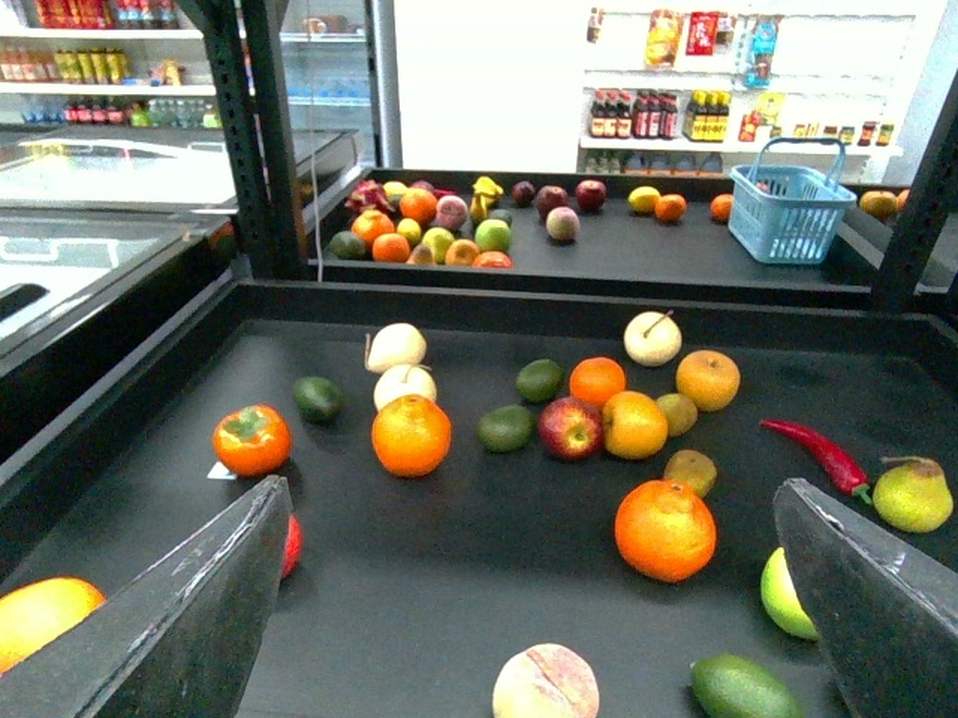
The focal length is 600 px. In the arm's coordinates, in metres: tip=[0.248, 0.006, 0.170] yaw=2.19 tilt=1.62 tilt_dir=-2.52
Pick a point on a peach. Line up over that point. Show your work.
Peach: at (544, 685)
Going straight down, the gripper lands: below the picture
Error right in the picture ≈ 0.035 m
Error up in the picture ≈ 0.217 m
Picture right, in the arm's axes = (cos(yaw), sin(yaw)) = (cos(2.19), sin(2.19)) = (-0.580, 0.814)
Picture up, in the arm's axes = (-sin(yaw), cos(yaw)) = (-0.814, -0.580)
Move = error right × picture right + error up × picture up = 0.035 × (-0.580, 0.814) + 0.217 × (-0.814, -0.580) = (-0.197, -0.097) m
New position = tip + move = (0.248, 0.006) + (-0.197, -0.097) = (0.051, -0.091) m
Distance to move = √((-0.197)² + (-0.097)²) = 0.220 m
Lined up already (within 0.02 m)? 0.220 ≥ 0.02, so no
